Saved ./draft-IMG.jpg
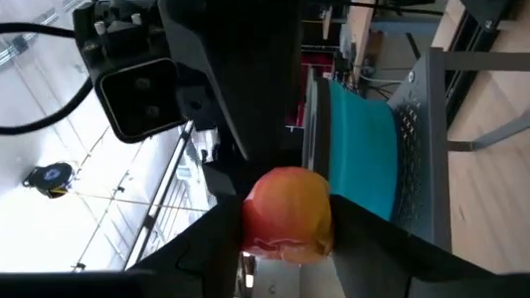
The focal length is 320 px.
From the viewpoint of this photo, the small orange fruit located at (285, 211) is 8.4 cm away.
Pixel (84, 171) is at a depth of 313.9 cm.
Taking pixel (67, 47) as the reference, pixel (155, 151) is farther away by 154.1 cm.
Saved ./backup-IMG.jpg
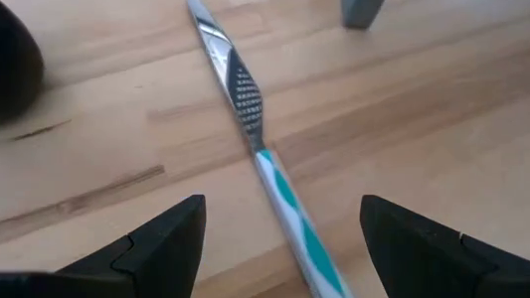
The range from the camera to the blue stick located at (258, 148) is 14.8 cm.
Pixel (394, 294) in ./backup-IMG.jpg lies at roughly 8.6 cm from the camera.
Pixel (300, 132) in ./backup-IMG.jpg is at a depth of 15.8 cm.
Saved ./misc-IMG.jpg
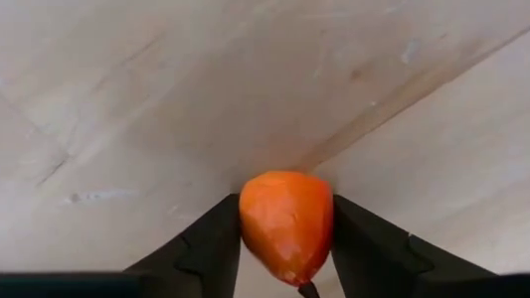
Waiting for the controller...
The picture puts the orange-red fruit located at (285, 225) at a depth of 8.5 cm.
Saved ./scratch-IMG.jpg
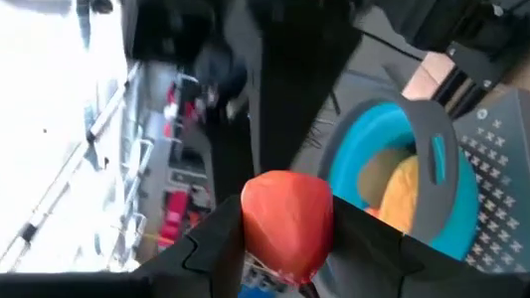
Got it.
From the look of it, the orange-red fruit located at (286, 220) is 8.3 cm from the camera.
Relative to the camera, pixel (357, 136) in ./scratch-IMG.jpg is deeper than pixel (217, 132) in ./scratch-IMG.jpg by 16.3 cm.
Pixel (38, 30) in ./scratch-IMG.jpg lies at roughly 316.0 cm from the camera.
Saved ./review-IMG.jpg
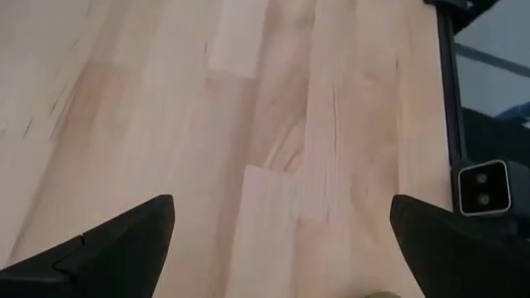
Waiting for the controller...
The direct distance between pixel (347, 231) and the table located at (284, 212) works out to 5.6 cm.
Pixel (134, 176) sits 23.0 cm from the camera.
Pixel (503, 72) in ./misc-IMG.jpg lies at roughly 9.5 cm from the camera.
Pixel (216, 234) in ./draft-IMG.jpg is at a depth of 7.5 cm.
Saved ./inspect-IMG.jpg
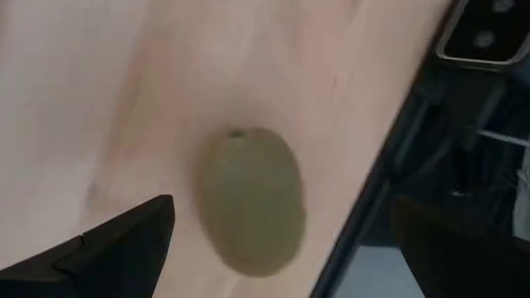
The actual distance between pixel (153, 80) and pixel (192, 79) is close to 1.7 cm.
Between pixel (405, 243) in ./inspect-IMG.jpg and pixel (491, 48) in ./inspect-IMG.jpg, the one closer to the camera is pixel (405, 243) in ./inspect-IMG.jpg.
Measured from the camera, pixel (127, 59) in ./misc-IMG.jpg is 8.7 cm away.
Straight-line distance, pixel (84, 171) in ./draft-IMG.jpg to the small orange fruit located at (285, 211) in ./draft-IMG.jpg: 355.8 cm.
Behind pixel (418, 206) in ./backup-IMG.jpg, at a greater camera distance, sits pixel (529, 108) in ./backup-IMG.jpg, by 3.4 cm.
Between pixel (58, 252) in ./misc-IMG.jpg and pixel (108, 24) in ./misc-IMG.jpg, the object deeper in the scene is pixel (58, 252) in ./misc-IMG.jpg.
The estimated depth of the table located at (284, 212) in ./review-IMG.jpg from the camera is 25.1 cm.
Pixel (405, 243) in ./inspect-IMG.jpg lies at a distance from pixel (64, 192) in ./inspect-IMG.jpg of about 14.1 cm.
